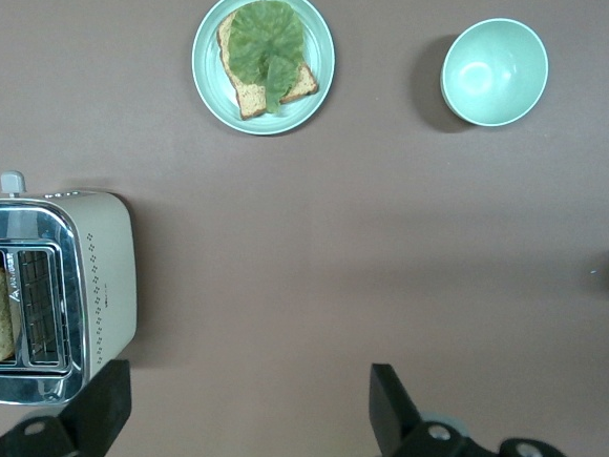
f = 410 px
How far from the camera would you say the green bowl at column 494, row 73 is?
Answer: ~57 centimetres.
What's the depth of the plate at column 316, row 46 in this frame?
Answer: ~57 centimetres.
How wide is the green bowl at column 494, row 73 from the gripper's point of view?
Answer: ~14 centimetres.
